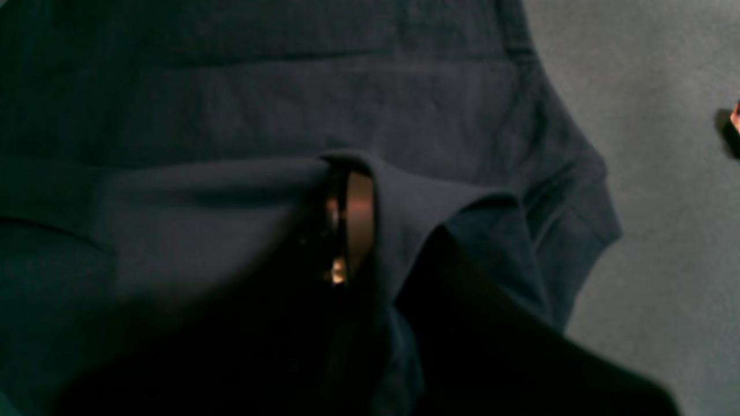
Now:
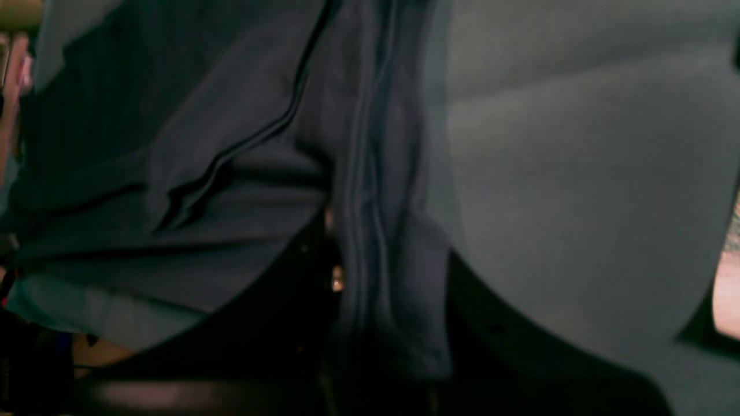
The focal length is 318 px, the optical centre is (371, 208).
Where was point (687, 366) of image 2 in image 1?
out of view
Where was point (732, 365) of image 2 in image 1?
out of view
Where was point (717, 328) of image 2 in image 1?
out of view
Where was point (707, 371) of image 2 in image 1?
out of view
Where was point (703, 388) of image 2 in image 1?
out of view
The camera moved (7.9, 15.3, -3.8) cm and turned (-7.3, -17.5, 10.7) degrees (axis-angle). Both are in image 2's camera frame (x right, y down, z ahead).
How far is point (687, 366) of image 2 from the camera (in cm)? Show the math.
Match in image 1: out of view, so can't triangulate
Estimated depth ~ 9.4 cm
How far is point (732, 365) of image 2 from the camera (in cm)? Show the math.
Match in image 1: out of view, so can't triangulate
Estimated depth ~ 9.0 cm
